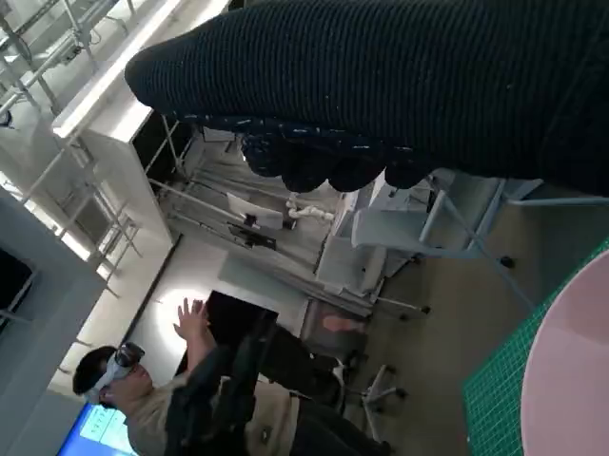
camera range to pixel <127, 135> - 2.86m
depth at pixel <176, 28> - 3.25m
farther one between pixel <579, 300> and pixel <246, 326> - pixel <246, 326>
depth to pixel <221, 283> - 4.33m
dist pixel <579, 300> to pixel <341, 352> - 3.88m
